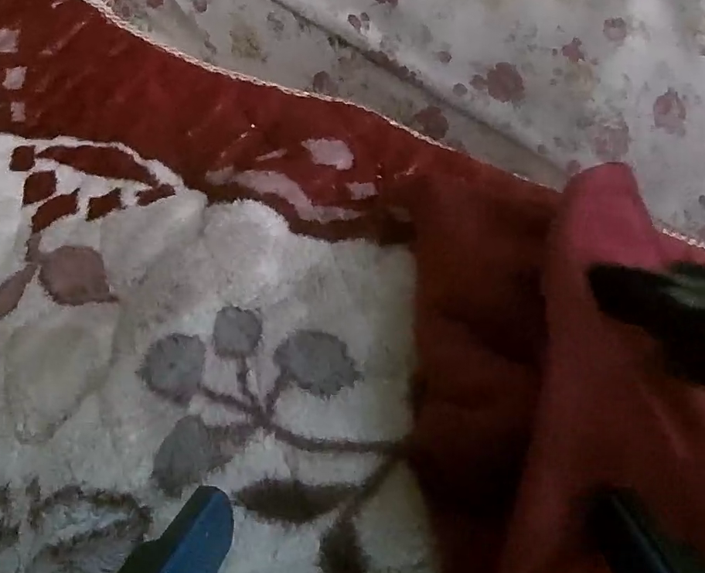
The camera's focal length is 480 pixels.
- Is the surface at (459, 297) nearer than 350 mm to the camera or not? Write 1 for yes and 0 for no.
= 1
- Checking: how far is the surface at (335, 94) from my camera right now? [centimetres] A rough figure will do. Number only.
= 30
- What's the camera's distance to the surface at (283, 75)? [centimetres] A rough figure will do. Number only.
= 30
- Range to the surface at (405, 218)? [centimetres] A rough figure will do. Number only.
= 22
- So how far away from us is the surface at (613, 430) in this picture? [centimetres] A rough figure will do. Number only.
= 11
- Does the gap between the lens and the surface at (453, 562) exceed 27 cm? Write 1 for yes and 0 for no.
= 0
